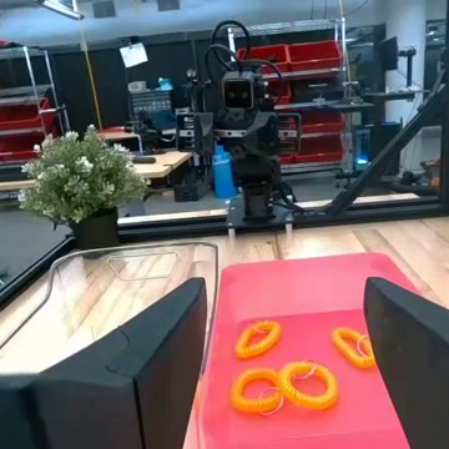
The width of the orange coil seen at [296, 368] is 5.1 cm.
